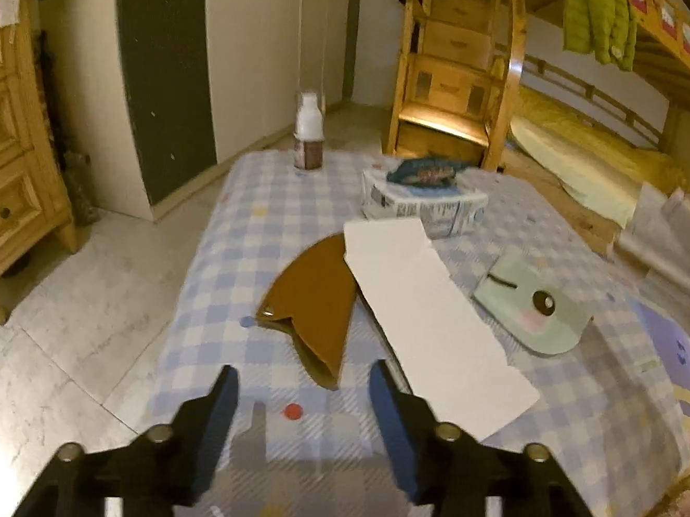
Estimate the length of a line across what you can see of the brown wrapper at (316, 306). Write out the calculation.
True size ~ 5.5 cm
Edges: (264, 295), (351, 314)
Size in the image = sqrt((351 - 264)**2 + (314 - 295)**2) = 89 px
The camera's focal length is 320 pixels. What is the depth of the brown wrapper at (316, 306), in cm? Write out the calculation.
Depth = focal length * true size / size in the image = 320 * 5.5 / 89 = 19.8 cm
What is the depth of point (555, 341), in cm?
18.3
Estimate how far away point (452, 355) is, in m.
0.180
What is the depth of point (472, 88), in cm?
116.2
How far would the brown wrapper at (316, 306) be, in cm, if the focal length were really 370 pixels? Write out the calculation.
Depth = focal length * true size / size in the image = 370 * 5.5 / 89 = 22.9 cm
